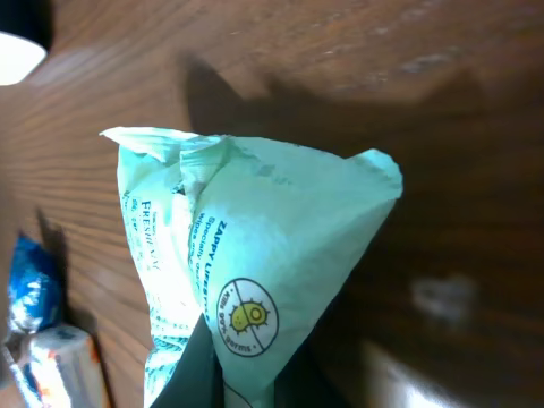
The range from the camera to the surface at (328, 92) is 8.3 cm.
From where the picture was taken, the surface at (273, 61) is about 9.0 cm away.
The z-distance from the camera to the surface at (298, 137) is 9.0 cm.
